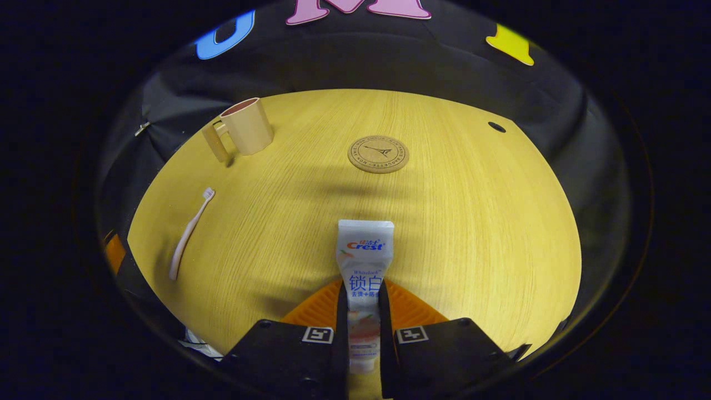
Depth reading at the spot at pixel (x=219, y=275)?
~0.151 m
Depth reading at the spot at pixel (x=485, y=249)?
~0.160 m
Is the spot at pixel (x=316, y=337) more remote from the camera than the spot at pixel (x=390, y=190)? Yes or no?
No
Is the spot at pixel (x=247, y=233) further back in the scene than the spot at pixel (x=383, y=291)? Yes or no?
Yes
